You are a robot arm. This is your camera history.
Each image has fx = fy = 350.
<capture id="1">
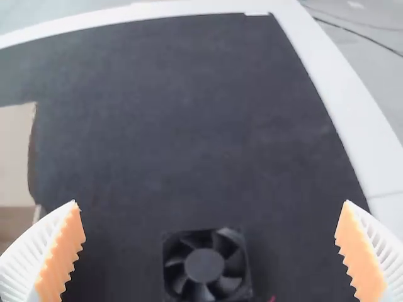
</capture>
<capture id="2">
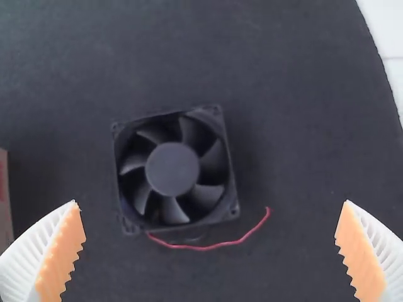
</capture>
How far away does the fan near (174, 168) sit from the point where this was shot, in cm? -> 27.3
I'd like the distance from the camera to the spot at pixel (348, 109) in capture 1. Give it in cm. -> 58.5
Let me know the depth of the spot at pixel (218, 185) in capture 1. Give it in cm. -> 46.6
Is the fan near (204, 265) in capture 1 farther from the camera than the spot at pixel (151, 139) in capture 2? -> Yes.
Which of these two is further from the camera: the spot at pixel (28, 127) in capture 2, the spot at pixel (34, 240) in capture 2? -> spot at pixel (28, 127) in capture 2
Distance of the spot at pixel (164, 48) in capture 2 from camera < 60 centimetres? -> Yes.
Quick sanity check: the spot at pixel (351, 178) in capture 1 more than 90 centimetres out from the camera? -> No.
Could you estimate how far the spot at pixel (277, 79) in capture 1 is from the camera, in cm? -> 63.6
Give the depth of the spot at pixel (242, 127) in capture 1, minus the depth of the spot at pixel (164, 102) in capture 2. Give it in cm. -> 23.1
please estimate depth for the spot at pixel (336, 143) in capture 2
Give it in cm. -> 30.1
